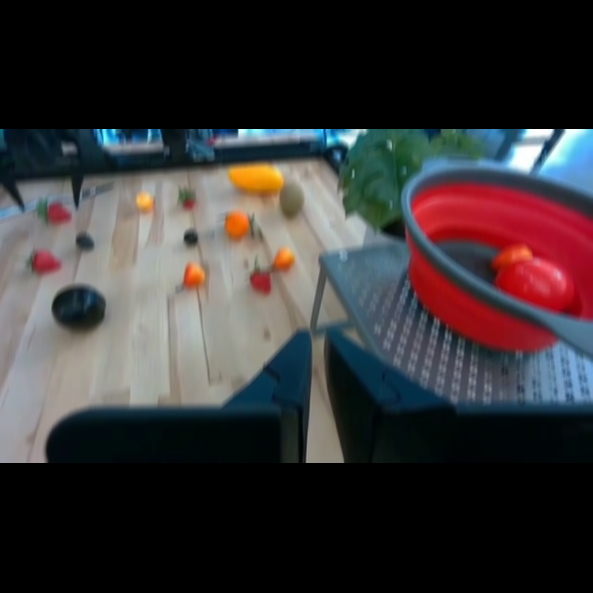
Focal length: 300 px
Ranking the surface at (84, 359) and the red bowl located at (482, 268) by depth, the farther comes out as the surface at (84, 359).
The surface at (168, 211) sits 591 millimeters from the camera.
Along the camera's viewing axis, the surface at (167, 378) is 359 millimeters out.
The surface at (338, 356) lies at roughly 83 millimeters from the camera.
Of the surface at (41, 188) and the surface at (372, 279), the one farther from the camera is the surface at (41, 188).
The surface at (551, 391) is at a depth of 225 millimeters.
